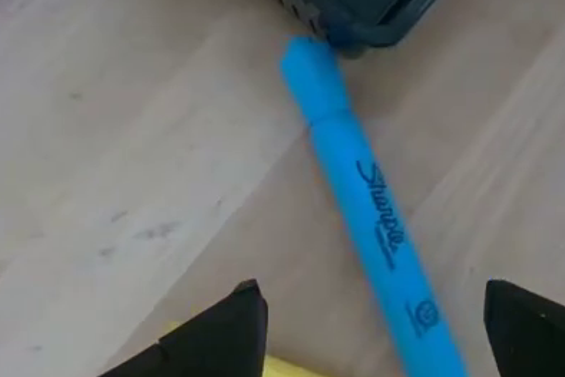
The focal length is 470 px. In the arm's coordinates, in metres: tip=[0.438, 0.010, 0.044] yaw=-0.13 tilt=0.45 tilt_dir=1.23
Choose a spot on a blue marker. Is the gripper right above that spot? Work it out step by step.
Blue marker: at (372, 218)
Spot straight below the gripper: (345, 286)
Gap right in the image ≈ 0.006 m
Gap up in the image ≈ 0.022 m
Image right, in the arm's axes = (cos(yaw), sin(yaw)) = (cos(-0.13), sin(-0.13)) = (0.992, -0.130)
Image up, in the arm's axes = (-sin(yaw), cos(yaw)) = (0.130, 0.992)
Move = gap right * image right + gap up * image up = 0.006 * (0.992, -0.130) + 0.022 * (0.130, 0.992) = (0.009, 0.021) m
Goal = tip + move = (0.438, 0.010) + (0.009, 0.021) = (0.447, 0.031) m
Length of the move = sqrt(0.009^2 + 0.021^2) = 0.023 m
Lined up (within 0.02 m)? 0.023 >= 0.02, so no
